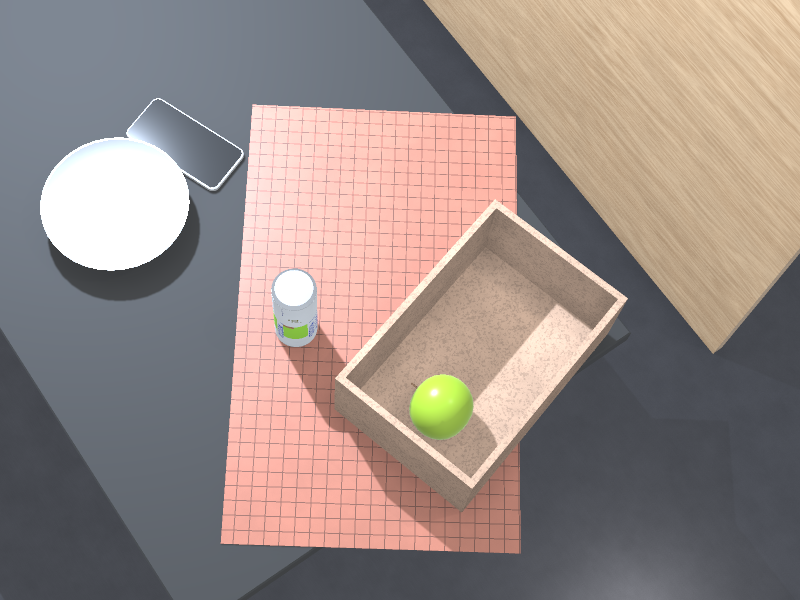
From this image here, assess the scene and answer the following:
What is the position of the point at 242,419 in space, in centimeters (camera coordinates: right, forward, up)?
(-19.2, 161.5, -14.6)

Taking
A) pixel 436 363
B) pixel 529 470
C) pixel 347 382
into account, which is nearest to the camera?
pixel 347 382

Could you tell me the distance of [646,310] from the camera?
7.786 feet

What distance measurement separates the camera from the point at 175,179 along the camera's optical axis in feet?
5.581

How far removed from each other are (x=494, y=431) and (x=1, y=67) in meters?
0.819

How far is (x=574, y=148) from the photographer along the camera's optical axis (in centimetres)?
237.5

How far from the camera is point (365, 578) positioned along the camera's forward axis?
7.124 feet

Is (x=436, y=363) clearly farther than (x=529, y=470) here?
No

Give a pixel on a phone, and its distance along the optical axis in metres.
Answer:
(187,144), 1.742 metres

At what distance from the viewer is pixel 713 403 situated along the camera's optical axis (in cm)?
231.5

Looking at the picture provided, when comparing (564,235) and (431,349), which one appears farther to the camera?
(564,235)

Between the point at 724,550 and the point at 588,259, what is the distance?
563 mm

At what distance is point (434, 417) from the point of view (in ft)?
5.096

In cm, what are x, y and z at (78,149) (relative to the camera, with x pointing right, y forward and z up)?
(-41.1, 169.7, 19.3)

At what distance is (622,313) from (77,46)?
1076 mm

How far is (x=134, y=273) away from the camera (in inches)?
66.12

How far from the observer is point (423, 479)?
5.221 feet

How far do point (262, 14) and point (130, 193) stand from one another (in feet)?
1.059
